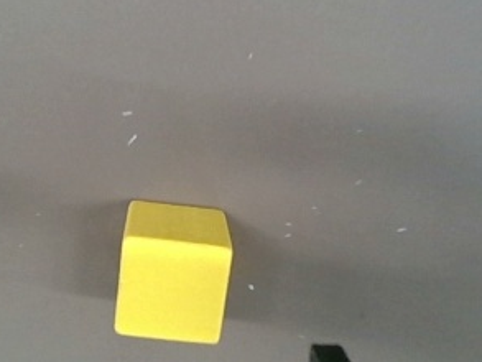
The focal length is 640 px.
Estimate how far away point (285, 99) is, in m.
0.320
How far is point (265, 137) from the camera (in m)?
0.325
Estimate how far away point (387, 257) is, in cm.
34.0
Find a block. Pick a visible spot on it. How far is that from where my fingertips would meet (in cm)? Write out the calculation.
Where the fingertips would meet: pixel (128, 359), depth ≈ 16.4 cm
Block: pixel (173, 270), depth ≈ 29.3 cm
Forward = object depth - fingertip depth = 29.3 - 16.4 = 12.9 cm
Right of the fingertips ≈ 1.2 cm
Down from the fingertips ≈ 0.6 cm
Distance = √(forward² + right² + down²) = √(12.9² + 1.2² + 0.6²) = 13.0 cm
